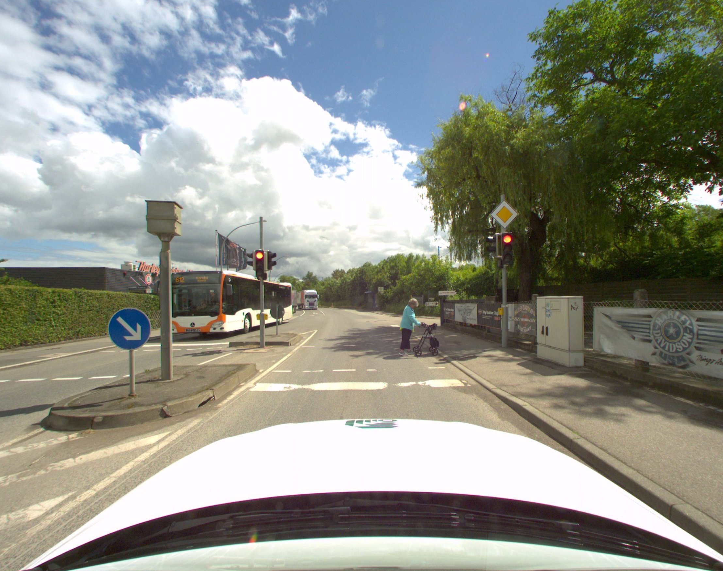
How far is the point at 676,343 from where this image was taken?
13.9ft

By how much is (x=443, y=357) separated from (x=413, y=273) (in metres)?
28.6

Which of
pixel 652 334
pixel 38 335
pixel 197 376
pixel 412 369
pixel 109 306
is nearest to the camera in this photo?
pixel 652 334

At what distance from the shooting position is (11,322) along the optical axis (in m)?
10.3

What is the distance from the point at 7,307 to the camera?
10207mm

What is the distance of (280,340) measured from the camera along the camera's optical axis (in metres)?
10.8

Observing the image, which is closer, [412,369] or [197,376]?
[197,376]

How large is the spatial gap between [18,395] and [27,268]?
28214 millimetres

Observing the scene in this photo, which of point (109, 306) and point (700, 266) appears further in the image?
point (109, 306)

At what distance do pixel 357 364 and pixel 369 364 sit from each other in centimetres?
30

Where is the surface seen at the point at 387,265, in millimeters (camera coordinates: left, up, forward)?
(-4075, 2991, 49359)

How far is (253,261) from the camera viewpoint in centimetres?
1039

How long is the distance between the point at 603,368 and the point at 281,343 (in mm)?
8725

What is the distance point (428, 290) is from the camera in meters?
36.7

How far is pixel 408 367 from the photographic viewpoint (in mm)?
7006

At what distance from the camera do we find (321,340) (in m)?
12.4

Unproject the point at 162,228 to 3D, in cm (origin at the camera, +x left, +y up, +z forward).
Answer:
(330, 93, 538)

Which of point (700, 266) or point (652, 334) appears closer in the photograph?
point (652, 334)

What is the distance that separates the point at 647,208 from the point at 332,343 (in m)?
18.0

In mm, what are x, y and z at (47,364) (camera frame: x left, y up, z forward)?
(8293, -2080, 8460)

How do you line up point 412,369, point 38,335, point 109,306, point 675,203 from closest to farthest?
1. point 412,369
2. point 38,335
3. point 109,306
4. point 675,203

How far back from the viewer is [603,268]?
63.4 ft

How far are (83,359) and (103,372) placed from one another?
9.51 feet
